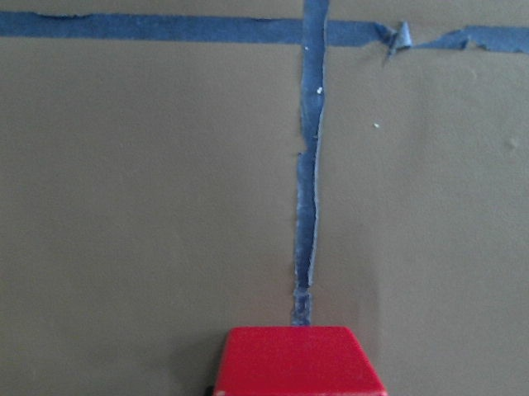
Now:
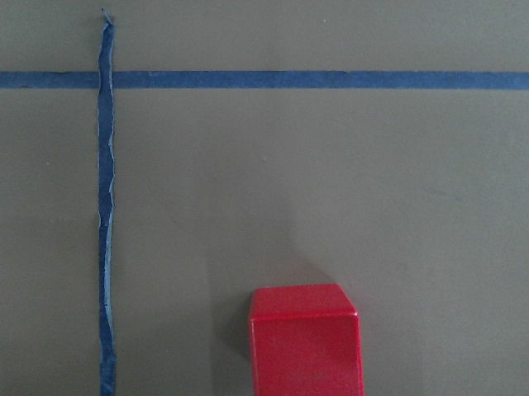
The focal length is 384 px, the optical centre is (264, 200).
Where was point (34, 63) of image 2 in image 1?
out of view
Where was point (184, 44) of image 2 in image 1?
out of view
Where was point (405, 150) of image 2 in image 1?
out of view
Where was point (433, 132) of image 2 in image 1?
out of view
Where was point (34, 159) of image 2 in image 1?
out of view
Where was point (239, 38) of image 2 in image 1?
out of view
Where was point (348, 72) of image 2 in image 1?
out of view
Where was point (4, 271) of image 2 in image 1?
out of view
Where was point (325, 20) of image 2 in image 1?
out of view
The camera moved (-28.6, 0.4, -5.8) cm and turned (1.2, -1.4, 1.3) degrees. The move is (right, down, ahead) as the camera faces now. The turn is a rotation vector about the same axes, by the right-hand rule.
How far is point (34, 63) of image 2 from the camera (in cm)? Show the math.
In image 1: out of view, so can't triangulate
Depth ≈ 22.0 cm
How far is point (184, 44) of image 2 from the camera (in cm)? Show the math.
In image 1: out of view, so can't triangulate
Depth ≈ 21.8 cm
